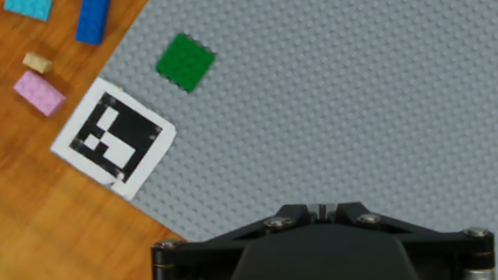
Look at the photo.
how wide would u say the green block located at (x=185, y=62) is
around 3.2 cm
